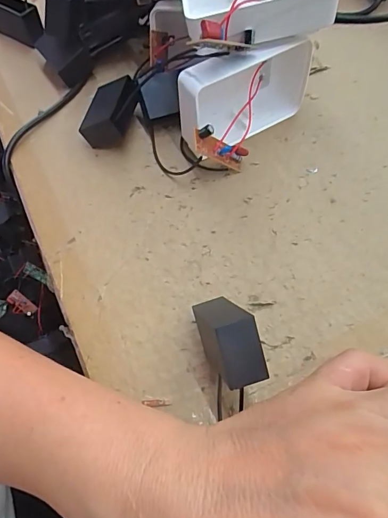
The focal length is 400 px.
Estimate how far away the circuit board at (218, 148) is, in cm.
25.8
